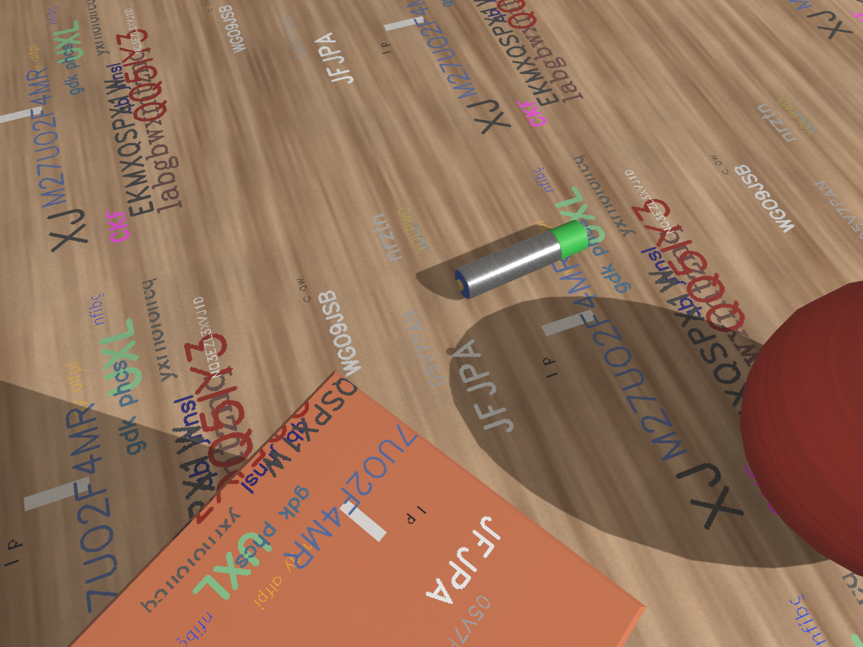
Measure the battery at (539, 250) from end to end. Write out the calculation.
Real size ≈ 4.6 cm
Edges: (456, 286), (585, 231)
Apparent size = sqrt((585 - 456)^2 + (286 - 231)^2) = 140 px
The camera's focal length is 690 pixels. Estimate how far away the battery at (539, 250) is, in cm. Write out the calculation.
Depth = focal length * real size / apparent size = 690 * 4.6 / 140 = 22.7 cm
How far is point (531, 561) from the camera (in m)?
0.105
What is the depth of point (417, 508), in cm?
10.9
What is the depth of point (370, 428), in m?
0.115
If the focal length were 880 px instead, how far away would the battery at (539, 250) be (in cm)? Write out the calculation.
Depth = focal length * real size / apparent size = 880 * 4.6 / 140 = 28.9 cm
